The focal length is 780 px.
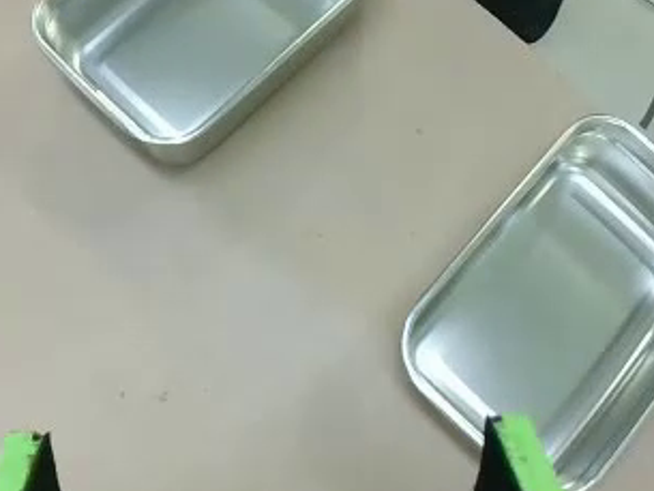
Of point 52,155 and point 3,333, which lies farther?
point 52,155

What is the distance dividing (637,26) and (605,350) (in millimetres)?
1307

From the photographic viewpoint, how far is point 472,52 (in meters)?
0.46

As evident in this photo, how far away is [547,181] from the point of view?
17.16 inches

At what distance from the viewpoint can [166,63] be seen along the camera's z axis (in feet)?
1.47

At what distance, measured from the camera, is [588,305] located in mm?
431

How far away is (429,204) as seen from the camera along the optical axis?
43.7 cm

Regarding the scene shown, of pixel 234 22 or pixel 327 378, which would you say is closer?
pixel 327 378

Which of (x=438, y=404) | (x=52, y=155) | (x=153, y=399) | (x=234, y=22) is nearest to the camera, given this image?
(x=438, y=404)

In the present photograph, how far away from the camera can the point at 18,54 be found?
1.454ft

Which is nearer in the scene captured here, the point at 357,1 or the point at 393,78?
the point at 357,1

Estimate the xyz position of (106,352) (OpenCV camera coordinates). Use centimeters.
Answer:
(-11.8, 5.8, 40.3)

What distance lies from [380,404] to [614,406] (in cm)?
13.1

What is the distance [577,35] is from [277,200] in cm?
125.8

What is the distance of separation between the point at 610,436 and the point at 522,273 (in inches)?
4.10

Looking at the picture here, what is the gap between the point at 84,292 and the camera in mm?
410

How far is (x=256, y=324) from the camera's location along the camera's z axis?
0.41 m

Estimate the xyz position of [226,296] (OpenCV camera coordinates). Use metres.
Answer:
(-0.054, 0.028, 0.416)

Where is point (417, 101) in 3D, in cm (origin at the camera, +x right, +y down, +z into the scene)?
(5.4, -8.5, 45.4)

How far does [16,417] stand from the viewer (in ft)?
1.28

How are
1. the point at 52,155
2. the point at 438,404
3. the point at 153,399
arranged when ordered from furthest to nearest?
the point at 52,155
the point at 153,399
the point at 438,404

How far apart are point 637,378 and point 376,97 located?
0.726 ft

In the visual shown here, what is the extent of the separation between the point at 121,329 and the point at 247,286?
73 millimetres
